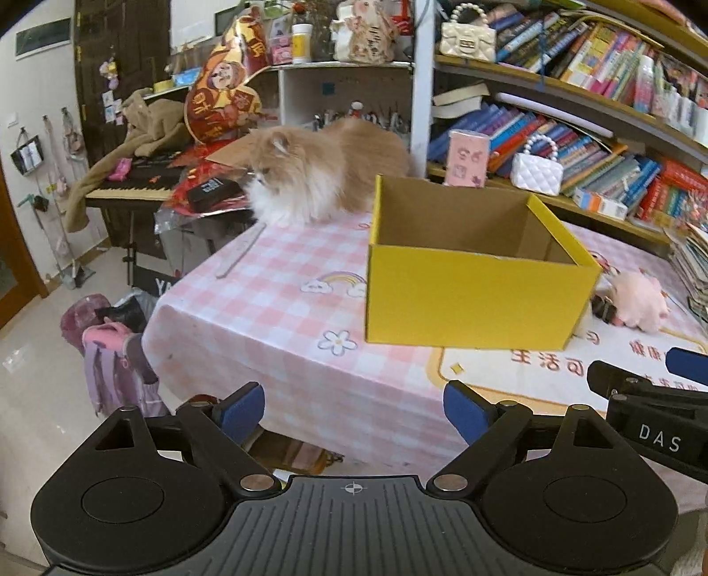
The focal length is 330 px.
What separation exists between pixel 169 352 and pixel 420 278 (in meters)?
0.392

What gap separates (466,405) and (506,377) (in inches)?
8.93

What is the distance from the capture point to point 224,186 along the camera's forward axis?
620 mm

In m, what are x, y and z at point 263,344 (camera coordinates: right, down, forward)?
(-0.100, 0.042, 0.348)

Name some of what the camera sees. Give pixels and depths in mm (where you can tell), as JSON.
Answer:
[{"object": "tan blanket", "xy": [132, 142], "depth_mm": 912}, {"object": "wall", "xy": [35, 79]}, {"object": "keyboard piano", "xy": [128, 188], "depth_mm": 805}, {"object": "floor", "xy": [35, 377]}, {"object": "dark wooden door", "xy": [119, 48]}, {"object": "table", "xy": [283, 310], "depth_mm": 388}]

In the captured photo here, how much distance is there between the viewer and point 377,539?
45mm

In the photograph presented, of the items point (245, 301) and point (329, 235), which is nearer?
point (245, 301)

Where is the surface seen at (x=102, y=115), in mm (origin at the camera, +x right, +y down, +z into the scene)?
(-1605, -1208, 1367)

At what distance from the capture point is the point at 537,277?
0.911 feet

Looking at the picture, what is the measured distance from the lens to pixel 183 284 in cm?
42.8

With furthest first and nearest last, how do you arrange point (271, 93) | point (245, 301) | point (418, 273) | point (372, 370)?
point (271, 93)
point (245, 301)
point (372, 370)
point (418, 273)

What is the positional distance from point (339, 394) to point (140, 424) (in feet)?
0.898

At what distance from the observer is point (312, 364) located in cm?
33.1

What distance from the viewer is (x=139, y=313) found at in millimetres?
1100

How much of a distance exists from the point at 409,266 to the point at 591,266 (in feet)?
0.649

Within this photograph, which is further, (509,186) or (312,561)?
(509,186)

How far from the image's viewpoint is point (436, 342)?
0.341m

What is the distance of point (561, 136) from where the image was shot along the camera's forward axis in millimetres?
614
